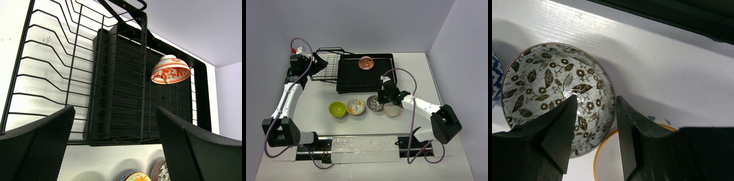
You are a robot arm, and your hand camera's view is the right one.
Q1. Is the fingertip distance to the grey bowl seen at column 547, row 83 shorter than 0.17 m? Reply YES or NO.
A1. YES

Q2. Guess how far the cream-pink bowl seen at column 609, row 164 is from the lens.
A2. approximately 0.193 m

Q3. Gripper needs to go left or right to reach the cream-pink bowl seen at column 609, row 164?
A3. right

